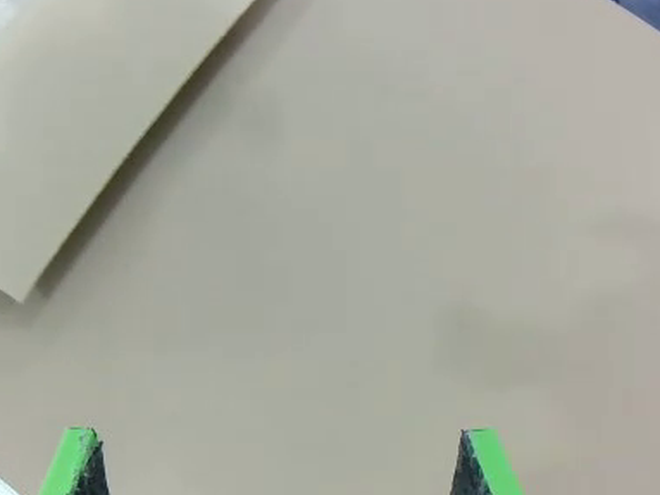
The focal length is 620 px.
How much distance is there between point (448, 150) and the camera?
0.454 meters

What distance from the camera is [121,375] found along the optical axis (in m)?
0.422

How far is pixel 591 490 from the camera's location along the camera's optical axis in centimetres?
39.8

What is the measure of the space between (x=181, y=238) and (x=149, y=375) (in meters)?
0.100

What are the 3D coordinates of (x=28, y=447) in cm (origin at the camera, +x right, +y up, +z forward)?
(-22.6, -14.8, 41.3)

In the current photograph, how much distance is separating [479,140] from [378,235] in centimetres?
10.7

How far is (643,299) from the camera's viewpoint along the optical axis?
428 mm

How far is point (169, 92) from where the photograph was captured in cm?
42.5

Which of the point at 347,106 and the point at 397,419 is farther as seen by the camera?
the point at 347,106

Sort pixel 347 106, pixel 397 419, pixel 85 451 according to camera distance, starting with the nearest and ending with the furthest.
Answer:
pixel 85 451 → pixel 397 419 → pixel 347 106

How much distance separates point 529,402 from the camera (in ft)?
1.355

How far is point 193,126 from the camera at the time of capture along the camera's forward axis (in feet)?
1.507

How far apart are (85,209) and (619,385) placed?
15.78 inches

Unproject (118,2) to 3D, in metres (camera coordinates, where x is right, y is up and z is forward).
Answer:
(-0.144, 0.171, 0.392)

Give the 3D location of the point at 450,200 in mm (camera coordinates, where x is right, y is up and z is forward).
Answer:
(87, 34, 445)

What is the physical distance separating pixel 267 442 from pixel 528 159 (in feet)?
0.917

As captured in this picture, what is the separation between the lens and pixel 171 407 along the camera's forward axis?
1.367ft

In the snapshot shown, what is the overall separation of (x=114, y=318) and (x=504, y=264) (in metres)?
0.283

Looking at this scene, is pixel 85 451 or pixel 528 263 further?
pixel 528 263

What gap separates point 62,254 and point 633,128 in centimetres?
45.8

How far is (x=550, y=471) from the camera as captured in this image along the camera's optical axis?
1.319 feet

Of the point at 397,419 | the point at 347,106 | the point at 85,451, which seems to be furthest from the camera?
the point at 347,106
